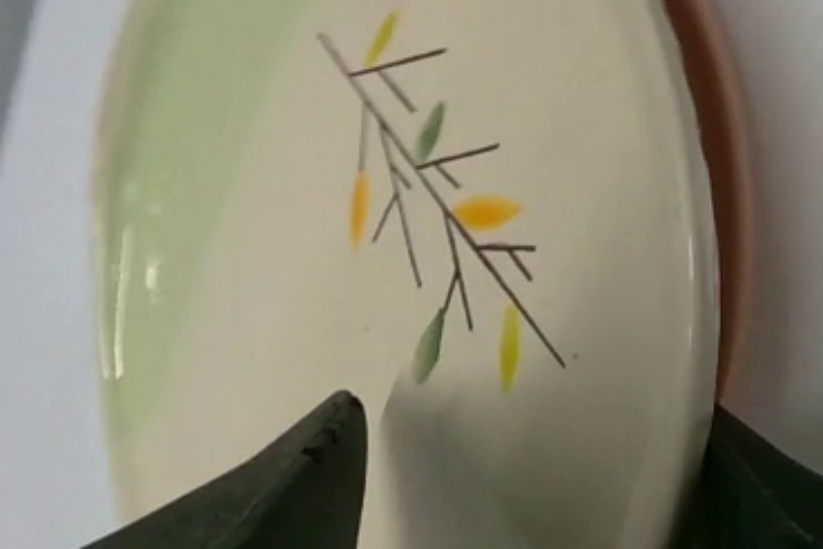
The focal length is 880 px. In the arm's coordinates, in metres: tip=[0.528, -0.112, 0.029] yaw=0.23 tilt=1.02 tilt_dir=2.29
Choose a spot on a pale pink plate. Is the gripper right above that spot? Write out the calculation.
Pale pink plate: at (714, 117)
Where the gripper would land: (531, 413)
Offset right in the image ≈ 0.024 m
Offset up in the image ≈ 0.053 m
Image right, in the arm's axes = (cos(yaw), sin(yaw)) = (cos(0.23), sin(0.23)) = (0.974, 0.228)
Image up, in the arm's axes = (-sin(yaw), cos(yaw)) = (-0.228, 0.974)
Move = offset right * image right + offset up * image up = 0.024 * (0.974, 0.228) + 0.053 * (-0.228, 0.974) = (0.011, 0.057) m
Target = tip + move = (0.528, -0.112) + (0.011, 0.057) = (0.539, -0.055) m
Distance to move = sqrt(0.011^2 + 0.057^2) = 0.058 m
Lined up (within 0.02 m)? 0.058 >= 0.02, so no
